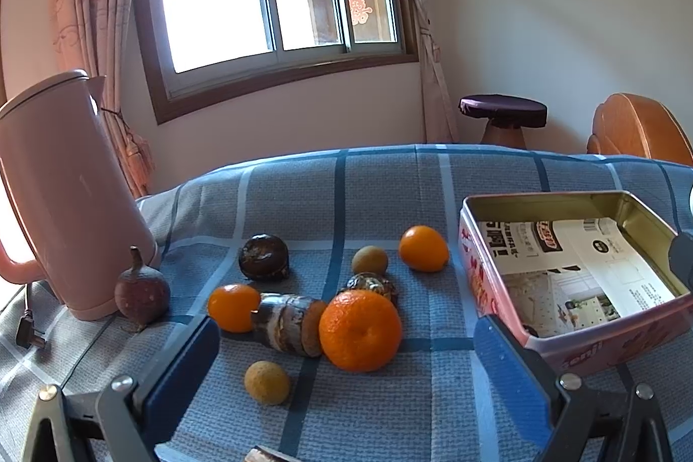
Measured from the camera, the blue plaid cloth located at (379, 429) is 13.7 cm away.
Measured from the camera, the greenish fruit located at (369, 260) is 23.3 cm away.
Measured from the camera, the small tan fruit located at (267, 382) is 14.9 cm away.
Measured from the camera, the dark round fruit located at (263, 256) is 24.8 cm away.
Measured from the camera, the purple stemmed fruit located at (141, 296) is 20.2 cm away.
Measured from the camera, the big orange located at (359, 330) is 15.8 cm away.
